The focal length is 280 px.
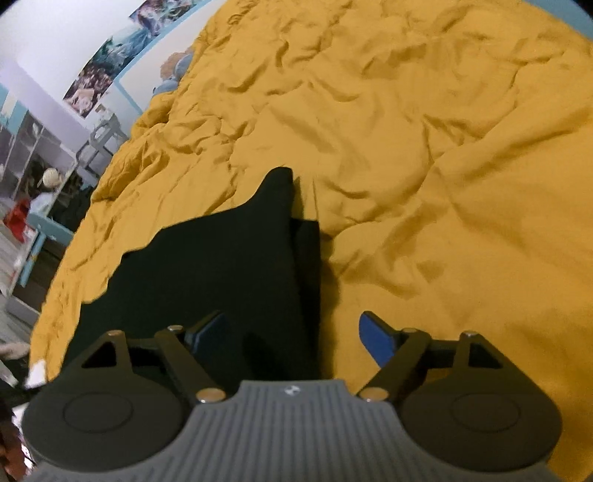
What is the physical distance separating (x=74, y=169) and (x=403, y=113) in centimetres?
213.6

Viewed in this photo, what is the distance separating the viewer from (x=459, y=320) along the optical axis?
11.7 cm

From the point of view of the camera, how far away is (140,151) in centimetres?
70.5

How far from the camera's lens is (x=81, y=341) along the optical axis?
361 millimetres

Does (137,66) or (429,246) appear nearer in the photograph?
(429,246)

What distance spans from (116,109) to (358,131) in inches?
84.49

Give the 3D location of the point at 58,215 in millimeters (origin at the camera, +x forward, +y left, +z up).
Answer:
(1165, 1361, 196)

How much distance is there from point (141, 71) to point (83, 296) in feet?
5.532

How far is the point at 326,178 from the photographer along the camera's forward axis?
9.87 inches

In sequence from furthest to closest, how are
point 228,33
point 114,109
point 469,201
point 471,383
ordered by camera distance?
point 114,109
point 228,33
point 469,201
point 471,383

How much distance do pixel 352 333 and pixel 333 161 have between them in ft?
0.534

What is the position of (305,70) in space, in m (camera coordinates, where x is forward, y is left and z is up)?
(0.395, -0.020, 0.300)

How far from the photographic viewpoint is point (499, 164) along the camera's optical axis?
13.0cm

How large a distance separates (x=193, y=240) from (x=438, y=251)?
0.252 metres

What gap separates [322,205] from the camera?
24.3 cm

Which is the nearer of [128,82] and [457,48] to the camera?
[457,48]

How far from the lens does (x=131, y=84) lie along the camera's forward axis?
4.742 feet

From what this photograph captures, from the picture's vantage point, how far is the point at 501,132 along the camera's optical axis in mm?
131

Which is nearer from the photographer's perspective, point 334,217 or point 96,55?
point 334,217

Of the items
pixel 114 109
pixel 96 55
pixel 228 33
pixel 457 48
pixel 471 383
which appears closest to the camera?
pixel 471 383

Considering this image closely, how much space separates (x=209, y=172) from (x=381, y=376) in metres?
0.439

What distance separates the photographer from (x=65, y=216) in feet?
3.731

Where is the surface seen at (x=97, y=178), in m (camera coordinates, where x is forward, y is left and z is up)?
(1.541, 1.375, 0.497)
